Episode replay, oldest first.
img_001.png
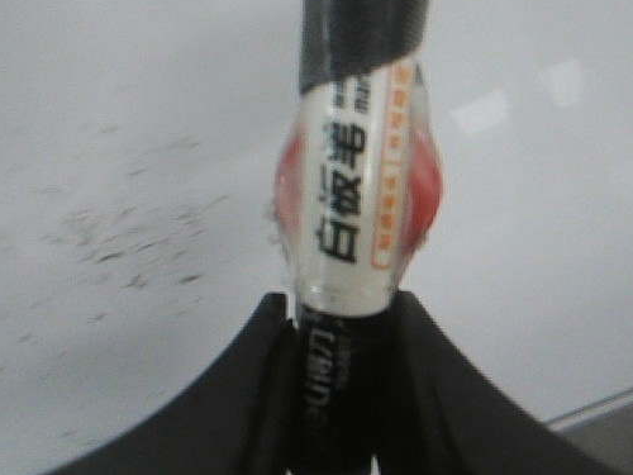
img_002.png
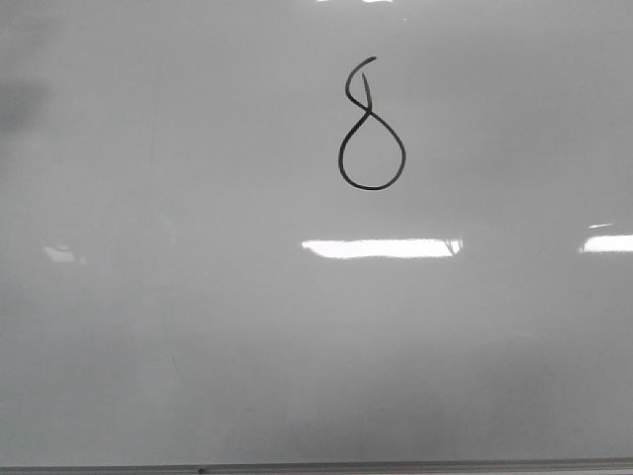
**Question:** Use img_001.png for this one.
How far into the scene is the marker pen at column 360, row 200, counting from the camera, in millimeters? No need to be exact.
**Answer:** 88 millimetres

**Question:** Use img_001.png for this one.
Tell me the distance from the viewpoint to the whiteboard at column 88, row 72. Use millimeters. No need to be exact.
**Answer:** 185 millimetres

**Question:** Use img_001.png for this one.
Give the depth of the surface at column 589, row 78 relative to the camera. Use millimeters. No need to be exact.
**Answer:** 227 millimetres

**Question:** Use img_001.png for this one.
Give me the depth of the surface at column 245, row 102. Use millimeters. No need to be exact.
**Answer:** 203 millimetres

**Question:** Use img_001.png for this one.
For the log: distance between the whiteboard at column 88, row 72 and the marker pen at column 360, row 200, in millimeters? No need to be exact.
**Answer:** 129 millimetres

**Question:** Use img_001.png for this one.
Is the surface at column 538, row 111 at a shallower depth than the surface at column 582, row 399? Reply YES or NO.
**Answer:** YES

